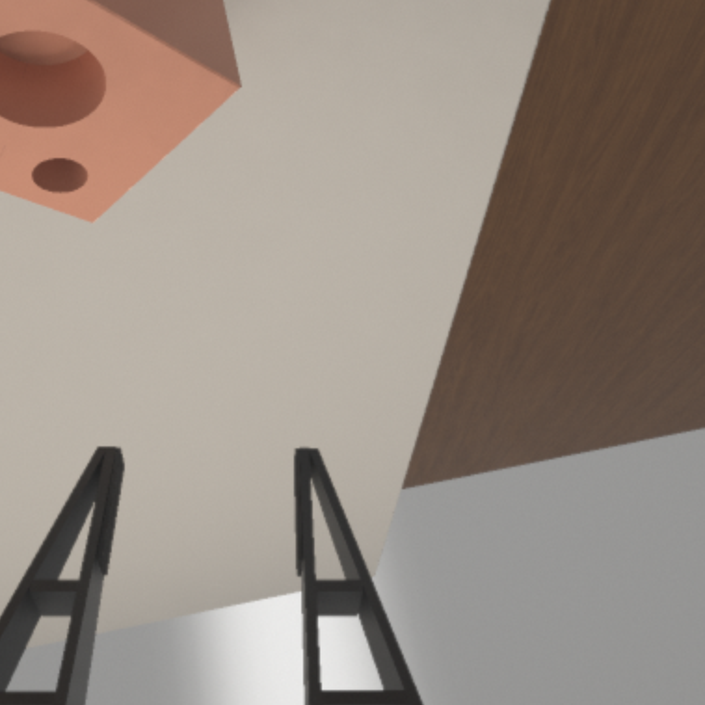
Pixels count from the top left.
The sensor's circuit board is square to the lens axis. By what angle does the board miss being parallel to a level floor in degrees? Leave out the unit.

67

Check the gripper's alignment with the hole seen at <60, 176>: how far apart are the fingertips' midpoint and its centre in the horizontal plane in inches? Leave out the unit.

1.3

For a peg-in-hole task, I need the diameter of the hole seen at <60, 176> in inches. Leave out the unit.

0.6

